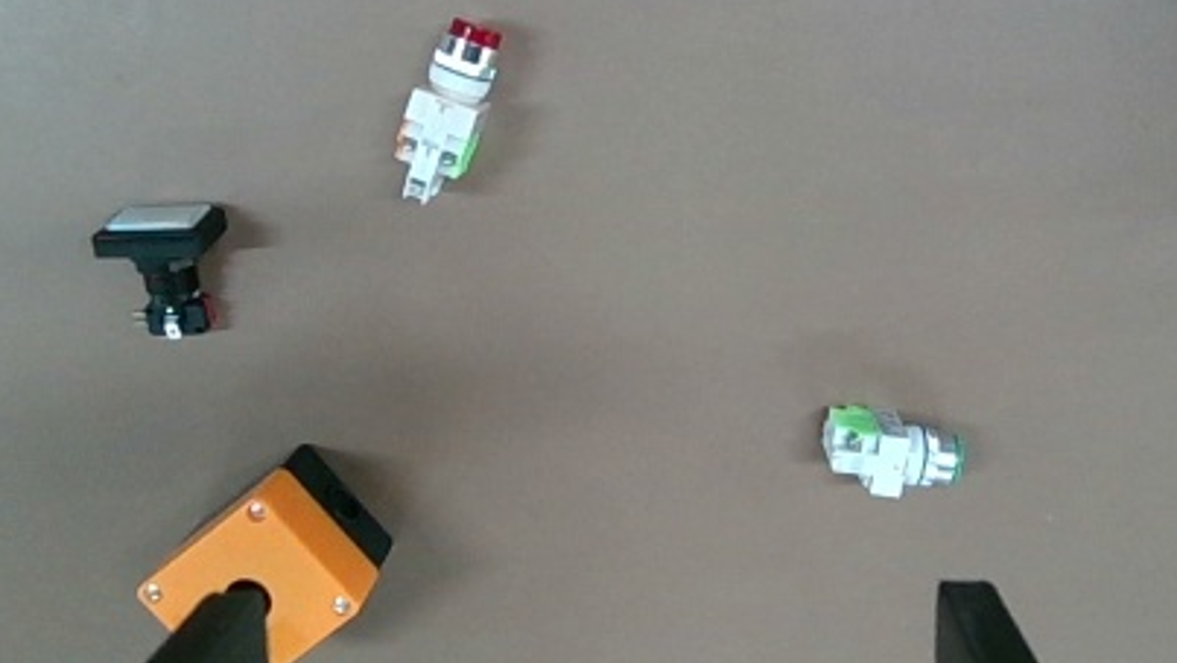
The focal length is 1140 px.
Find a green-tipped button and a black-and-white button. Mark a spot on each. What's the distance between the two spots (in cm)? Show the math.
Green-tipped button: pixel (898, 457), depth ≈ 53.1 cm
Black-and-white button: pixel (165, 264), depth ≈ 52.1 cm
Gap in the image plane ≈ 35.2 cm
Depth gap = 53.1 - 52.1 = 1.0 cm
Straight-line distance = sqrt(gap in the image plane^2 + depth gap^2) = sqrt(35.2^2 + 1.0^2) = 35.2 cm
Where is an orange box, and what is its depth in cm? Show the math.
Position in the image: (267, 556)
Edge pixels: (218, 514), (325, 638)
Size in the image = sqrt((325 - 218)^2 + (638 - 514)^2) = 164 px
True size ≈ 7.4 cm
Depth = focal length * true size / size in the image = 1140 * 7.4 / 164 = 51.4 cm
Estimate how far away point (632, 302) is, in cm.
55.4
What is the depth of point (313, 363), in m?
0.560
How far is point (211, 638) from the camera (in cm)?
13.4
